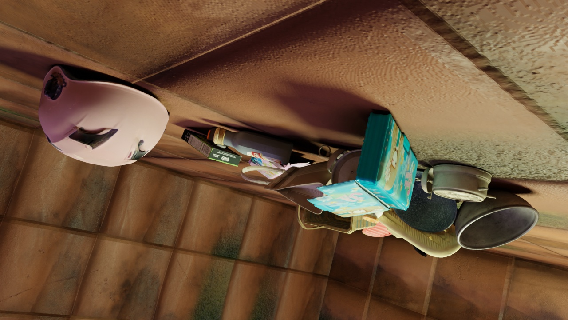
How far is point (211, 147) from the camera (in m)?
0.941
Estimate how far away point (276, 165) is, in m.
1.001
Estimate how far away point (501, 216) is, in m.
0.732
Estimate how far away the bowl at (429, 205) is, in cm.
81.3
